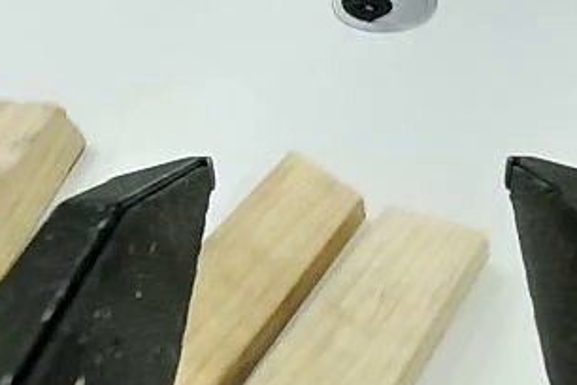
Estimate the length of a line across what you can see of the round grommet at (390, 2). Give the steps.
Actual size: about 5.7 cm
Edge pixels: (334, 2), (436, 2)
Size in the image = 436 - 334 = 102 px
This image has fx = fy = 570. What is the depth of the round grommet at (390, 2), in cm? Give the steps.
Depth = focal length * actual size / size in the image = 570 * 5.7 / 102 = 31.9 cm
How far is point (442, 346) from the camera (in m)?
0.19
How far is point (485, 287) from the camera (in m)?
0.20
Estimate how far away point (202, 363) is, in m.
0.16
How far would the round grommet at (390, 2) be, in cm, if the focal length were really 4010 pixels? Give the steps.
Depth = focal length * actual size / size in the image = 4010 * 5.7 / 102 = 224.1 cm
